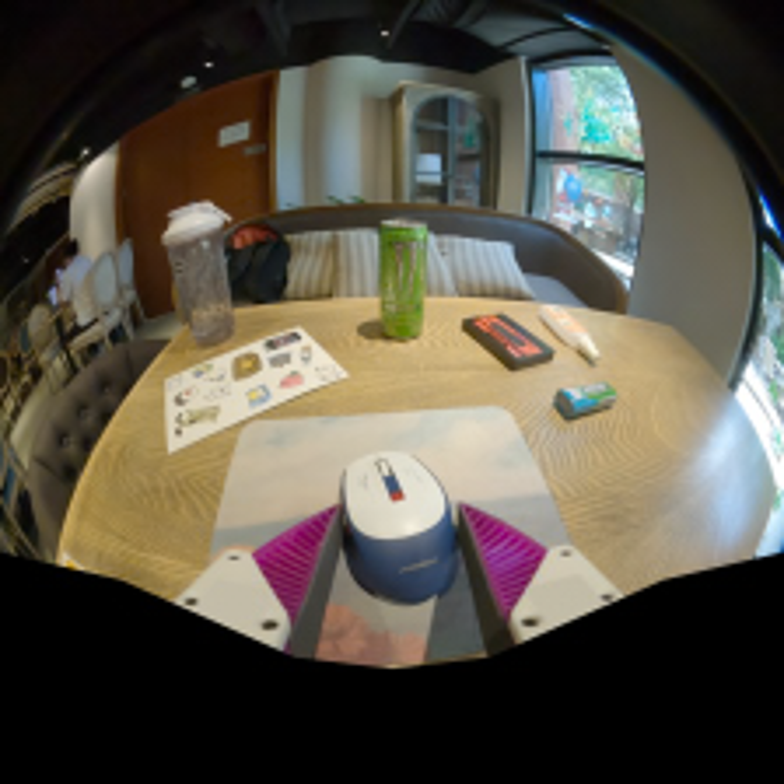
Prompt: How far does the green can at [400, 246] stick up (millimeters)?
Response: 151

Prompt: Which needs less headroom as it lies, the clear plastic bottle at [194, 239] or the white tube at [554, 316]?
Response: white tube

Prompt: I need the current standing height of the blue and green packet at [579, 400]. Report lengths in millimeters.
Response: 24

